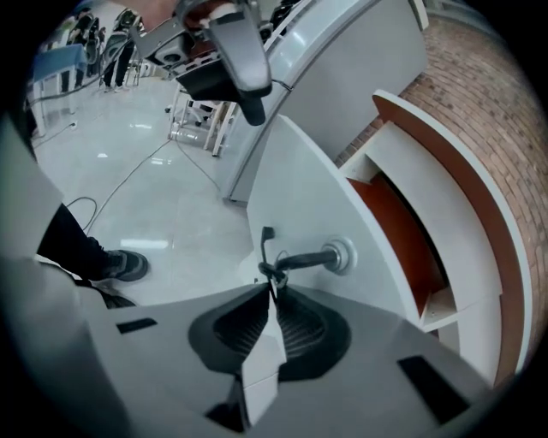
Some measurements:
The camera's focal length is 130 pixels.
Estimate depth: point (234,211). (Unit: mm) Approximately 784 mm
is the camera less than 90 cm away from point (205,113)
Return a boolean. False
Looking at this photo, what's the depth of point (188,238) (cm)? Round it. Approximately 56 cm
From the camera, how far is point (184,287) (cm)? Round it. Approximately 45 cm
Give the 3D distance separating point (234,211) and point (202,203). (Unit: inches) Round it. Approximately 8 in
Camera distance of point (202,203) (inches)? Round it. Approximately 27 in
